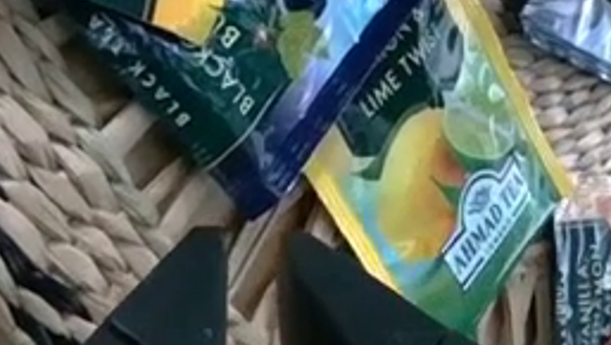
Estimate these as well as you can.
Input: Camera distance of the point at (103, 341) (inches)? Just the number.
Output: 2.7
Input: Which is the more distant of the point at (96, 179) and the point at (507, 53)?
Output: point at (507, 53)
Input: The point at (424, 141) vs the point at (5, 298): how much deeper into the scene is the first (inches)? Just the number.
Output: 2.2
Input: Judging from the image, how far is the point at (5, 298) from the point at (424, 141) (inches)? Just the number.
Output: 3.7
